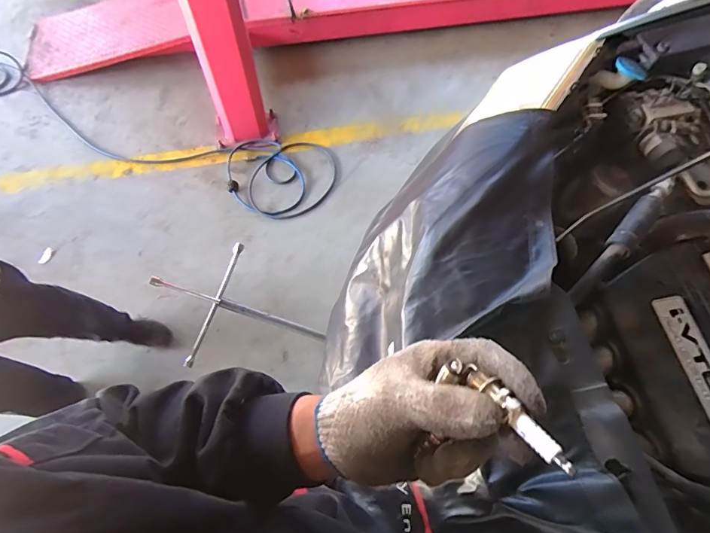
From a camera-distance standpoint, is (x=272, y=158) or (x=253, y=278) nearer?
(x=253, y=278)

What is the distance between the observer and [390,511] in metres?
0.794

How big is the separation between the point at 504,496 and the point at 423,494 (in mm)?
116

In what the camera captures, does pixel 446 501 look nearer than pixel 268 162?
Yes

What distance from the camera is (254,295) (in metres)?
1.849

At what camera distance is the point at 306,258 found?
199.9 cm

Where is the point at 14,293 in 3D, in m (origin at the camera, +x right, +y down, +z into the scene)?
(-0.890, 0.070, 1.119)

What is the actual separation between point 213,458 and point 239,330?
4.814 ft

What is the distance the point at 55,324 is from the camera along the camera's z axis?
1.304 m

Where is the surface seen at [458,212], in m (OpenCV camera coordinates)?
(0.183, -0.095, 0.756)

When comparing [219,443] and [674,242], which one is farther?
[674,242]

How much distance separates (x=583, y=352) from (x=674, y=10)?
762 mm

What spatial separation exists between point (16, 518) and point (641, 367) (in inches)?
32.62

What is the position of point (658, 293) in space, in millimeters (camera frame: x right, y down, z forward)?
(535, 48, 756)

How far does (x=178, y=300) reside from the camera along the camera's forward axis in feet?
6.237

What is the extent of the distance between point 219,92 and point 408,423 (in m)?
2.178

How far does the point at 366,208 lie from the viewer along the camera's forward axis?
2166 mm

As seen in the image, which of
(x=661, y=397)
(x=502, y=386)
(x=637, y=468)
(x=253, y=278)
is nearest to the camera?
(x=502, y=386)

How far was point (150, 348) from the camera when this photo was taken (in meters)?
1.759

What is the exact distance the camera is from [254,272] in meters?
1.957

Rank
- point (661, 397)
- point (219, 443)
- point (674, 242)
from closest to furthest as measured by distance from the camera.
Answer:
point (219, 443)
point (661, 397)
point (674, 242)

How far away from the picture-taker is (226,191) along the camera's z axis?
2.174 m

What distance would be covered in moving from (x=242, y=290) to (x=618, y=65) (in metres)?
1.544
